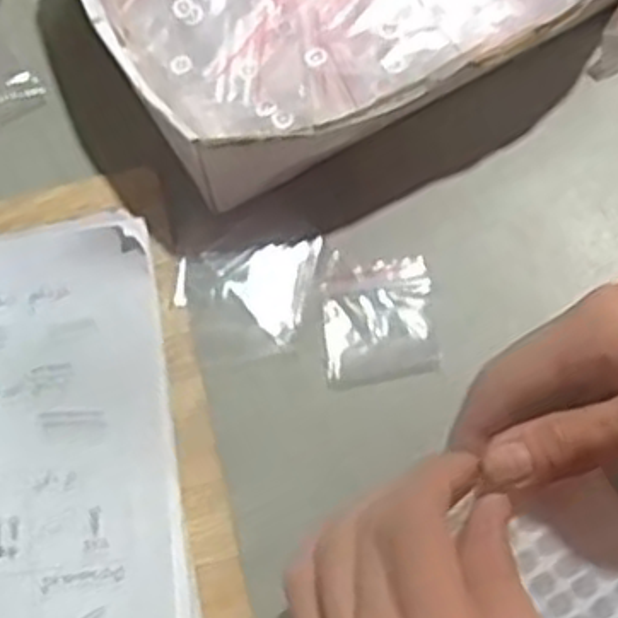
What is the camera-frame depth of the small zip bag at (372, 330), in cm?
48.3
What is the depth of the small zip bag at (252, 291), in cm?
48.2
